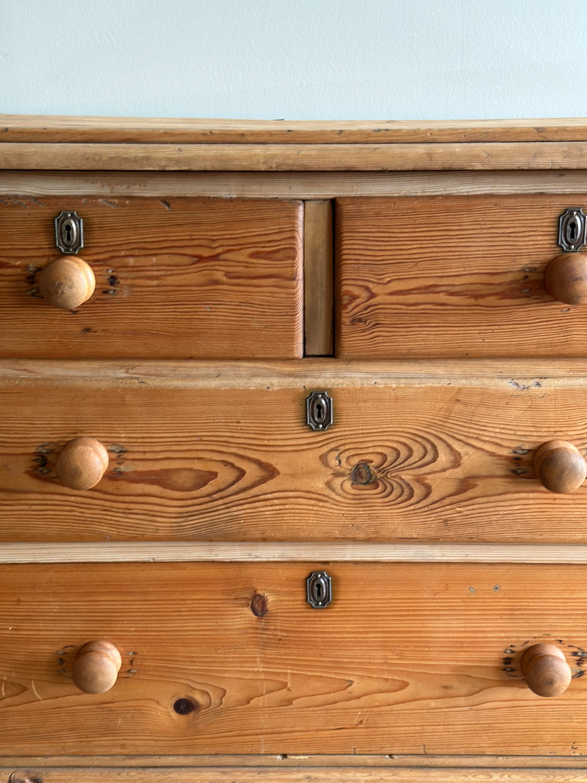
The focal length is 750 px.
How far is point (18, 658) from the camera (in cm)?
78.0
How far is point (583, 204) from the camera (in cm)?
74.0
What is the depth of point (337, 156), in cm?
72.2
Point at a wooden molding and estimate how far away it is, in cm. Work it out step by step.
Location: (318, 278)
Edges: (318, 201), (319, 354)
Size in the image = √((319 − 318)² + (354 − 201)²) = 153 px
Physical size ≈ 15.5 cm
Depth = focal length × physical size / size in the image = 750 × 15.5 / 153 = 76.0 cm
